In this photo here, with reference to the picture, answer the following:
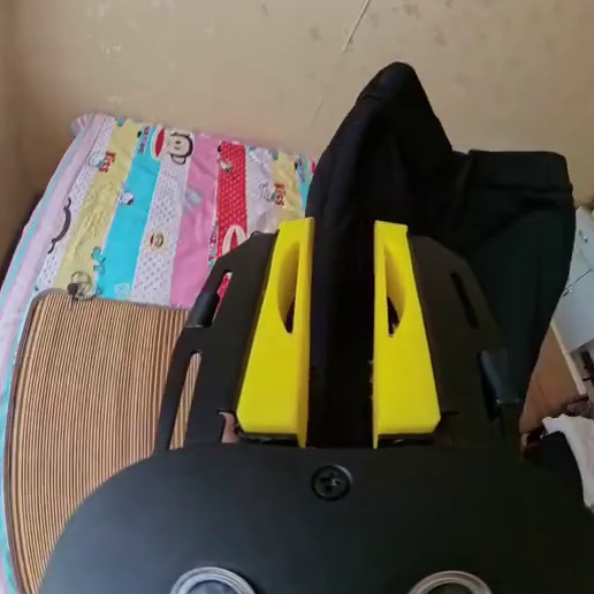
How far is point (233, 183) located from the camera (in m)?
1.273

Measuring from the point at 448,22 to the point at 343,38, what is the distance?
42.8 cm

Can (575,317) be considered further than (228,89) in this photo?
Yes

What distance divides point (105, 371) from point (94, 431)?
0.178 m

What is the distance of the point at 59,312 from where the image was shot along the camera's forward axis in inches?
34.89

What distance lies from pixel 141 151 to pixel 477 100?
5.036 ft

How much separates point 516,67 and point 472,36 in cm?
30.4

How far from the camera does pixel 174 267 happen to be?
107.4 cm

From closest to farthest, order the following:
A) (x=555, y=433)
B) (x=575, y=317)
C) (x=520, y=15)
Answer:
1. (x=520, y=15)
2. (x=555, y=433)
3. (x=575, y=317)

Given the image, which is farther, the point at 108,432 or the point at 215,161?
the point at 215,161

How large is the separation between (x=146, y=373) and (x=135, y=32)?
117.7 cm

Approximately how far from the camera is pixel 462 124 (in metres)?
1.319

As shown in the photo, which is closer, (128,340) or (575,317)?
(128,340)

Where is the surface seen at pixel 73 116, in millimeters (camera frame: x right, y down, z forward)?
(-1049, -732, 1139)

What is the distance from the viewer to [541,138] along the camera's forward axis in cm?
136.8

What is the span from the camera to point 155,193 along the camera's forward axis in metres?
1.137

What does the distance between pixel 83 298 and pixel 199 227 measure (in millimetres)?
476

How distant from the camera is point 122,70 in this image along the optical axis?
1.002 meters

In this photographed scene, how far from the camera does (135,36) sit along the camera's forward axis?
34.79 inches

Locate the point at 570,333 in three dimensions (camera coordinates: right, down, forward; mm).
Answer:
(2092, 393, 1985)

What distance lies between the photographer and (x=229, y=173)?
128.3 centimetres

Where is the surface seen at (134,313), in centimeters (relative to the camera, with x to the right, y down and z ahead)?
(-51.0, 6.8, 97.5)

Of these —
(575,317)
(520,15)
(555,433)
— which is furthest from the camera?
(575,317)
